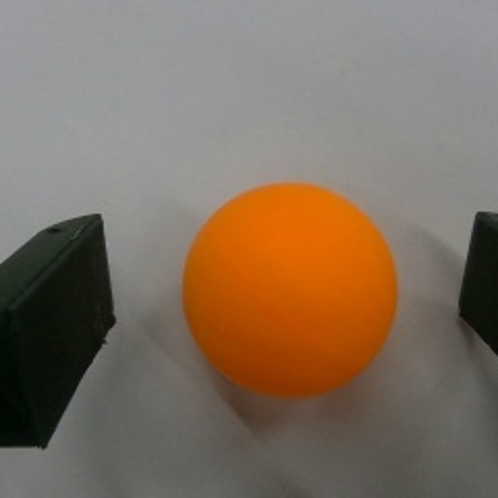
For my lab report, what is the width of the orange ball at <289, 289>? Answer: 3.9 cm
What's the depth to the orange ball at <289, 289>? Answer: 7.7 cm
